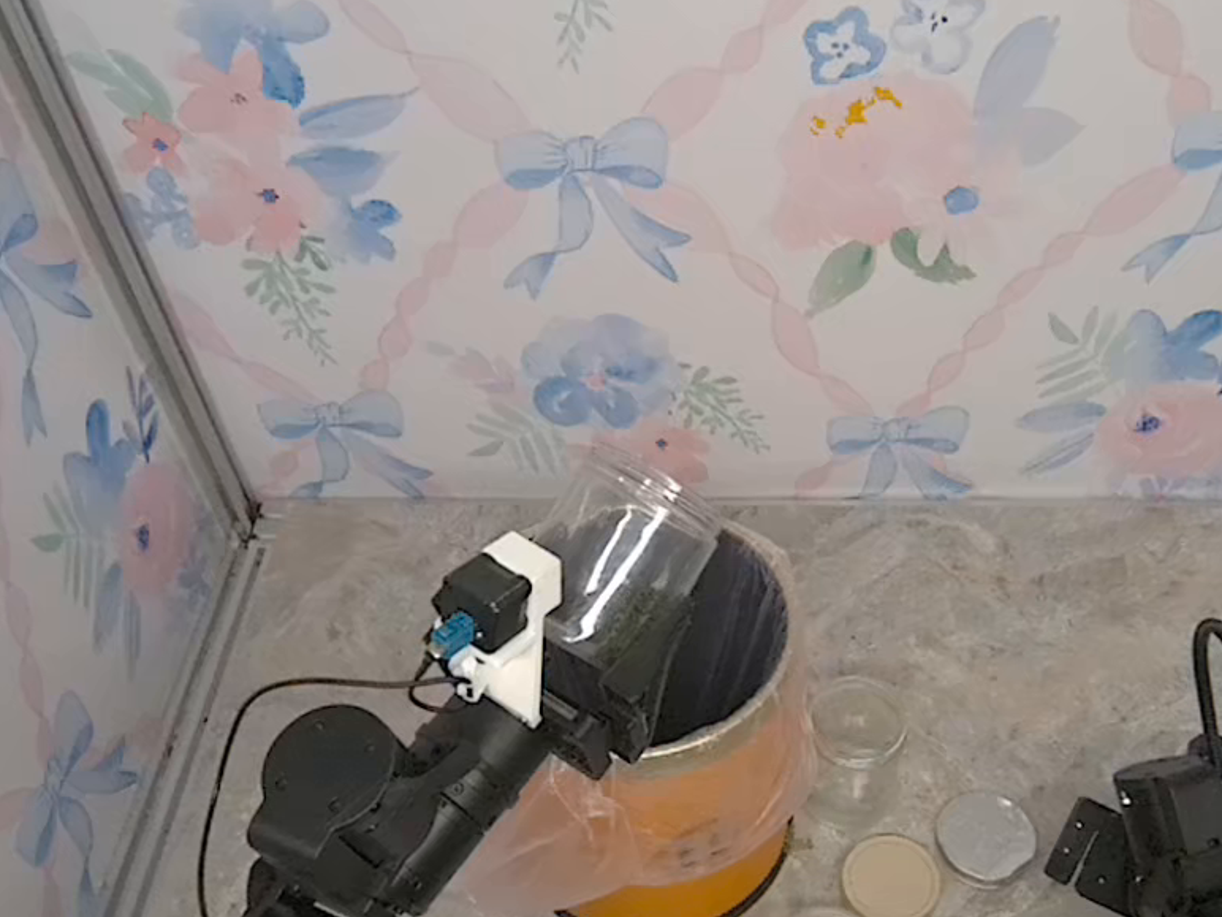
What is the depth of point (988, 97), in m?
0.944
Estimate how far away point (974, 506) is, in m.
1.260
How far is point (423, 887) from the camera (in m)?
0.557
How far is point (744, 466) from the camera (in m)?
1.236
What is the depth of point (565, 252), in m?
1.050
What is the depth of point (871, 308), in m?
1.092
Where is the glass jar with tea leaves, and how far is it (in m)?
(858, 726), 0.942 m
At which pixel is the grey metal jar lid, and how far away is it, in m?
(985, 838), 0.990 m
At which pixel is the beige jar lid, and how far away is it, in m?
(890, 881), 0.954 m
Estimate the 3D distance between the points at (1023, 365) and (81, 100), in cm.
83.7
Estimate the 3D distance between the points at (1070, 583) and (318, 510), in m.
0.779
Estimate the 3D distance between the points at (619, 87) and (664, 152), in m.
0.062
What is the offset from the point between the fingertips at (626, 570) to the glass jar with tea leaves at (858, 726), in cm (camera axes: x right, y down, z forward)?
15.7, 10.8, 30.5
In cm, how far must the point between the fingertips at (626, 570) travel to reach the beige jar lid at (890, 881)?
43.5
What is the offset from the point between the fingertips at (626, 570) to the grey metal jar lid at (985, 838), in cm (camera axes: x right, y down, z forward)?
26.7, 20.6, 35.3
